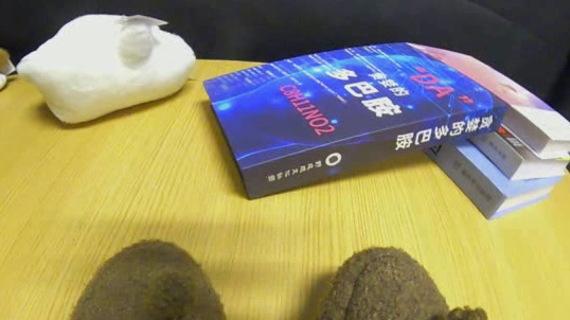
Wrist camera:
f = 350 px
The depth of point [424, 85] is 31.3 cm.
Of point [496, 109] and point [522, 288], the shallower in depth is point [522, 288].
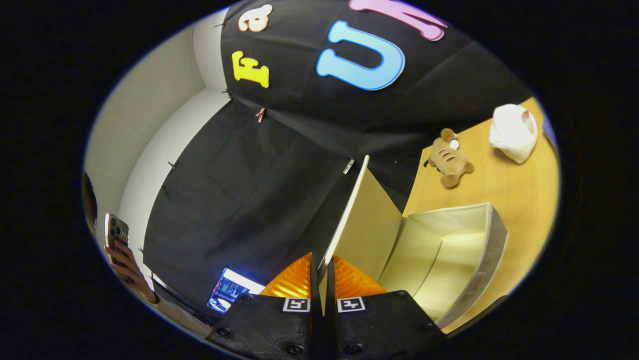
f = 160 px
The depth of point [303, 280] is 8.9 cm.
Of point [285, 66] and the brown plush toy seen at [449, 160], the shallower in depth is the brown plush toy seen at [449, 160].
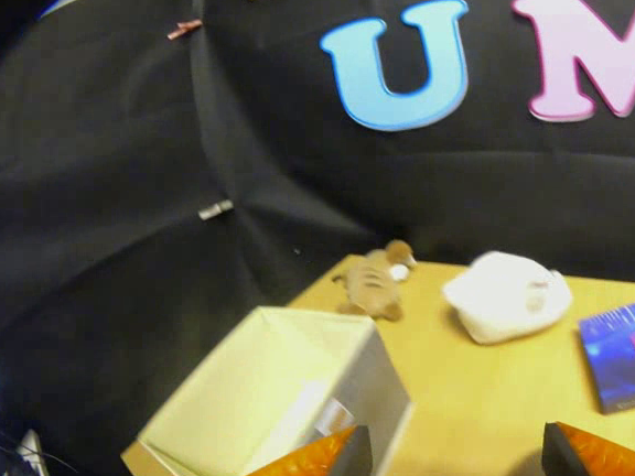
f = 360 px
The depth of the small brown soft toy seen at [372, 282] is 64.8 cm.
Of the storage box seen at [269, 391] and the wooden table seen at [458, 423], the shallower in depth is the wooden table.
